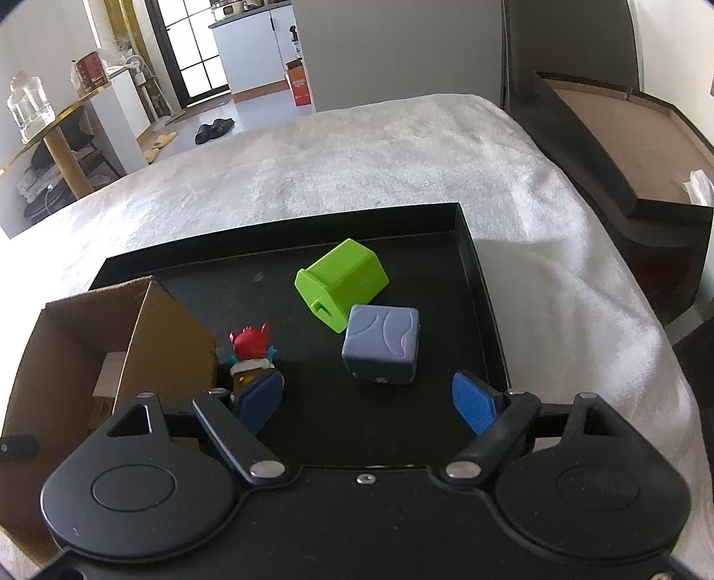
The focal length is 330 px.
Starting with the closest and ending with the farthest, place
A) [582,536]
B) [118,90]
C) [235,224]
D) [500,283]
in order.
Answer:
[582,536]
[500,283]
[235,224]
[118,90]

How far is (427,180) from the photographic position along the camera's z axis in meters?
0.355

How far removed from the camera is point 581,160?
36.5 cm

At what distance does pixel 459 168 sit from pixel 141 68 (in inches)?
123.37

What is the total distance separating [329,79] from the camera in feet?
4.006

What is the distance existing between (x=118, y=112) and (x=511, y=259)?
1963mm

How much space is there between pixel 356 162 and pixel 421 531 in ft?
1.373

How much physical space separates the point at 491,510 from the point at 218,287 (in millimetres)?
291

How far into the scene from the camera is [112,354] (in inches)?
8.51

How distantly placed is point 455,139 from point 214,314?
0.362 metres

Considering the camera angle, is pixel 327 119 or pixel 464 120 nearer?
pixel 464 120

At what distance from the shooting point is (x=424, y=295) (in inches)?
9.85

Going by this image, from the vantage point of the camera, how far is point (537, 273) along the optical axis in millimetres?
247

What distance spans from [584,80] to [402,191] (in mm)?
456

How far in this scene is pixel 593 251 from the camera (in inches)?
9.63

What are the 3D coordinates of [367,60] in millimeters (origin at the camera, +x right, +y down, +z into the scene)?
(6, -986, 1163)

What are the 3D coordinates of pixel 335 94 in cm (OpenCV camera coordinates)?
(-13.6, -87.8, 127.8)

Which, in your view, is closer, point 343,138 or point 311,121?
point 343,138

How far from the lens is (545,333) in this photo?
0.212 m

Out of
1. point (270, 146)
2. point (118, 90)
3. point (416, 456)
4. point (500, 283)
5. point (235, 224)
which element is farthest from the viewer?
point (118, 90)

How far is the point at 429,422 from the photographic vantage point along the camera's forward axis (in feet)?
0.628

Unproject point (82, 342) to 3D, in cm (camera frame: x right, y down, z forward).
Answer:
(-24.4, 4.3, 20.5)

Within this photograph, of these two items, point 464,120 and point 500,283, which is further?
point 464,120
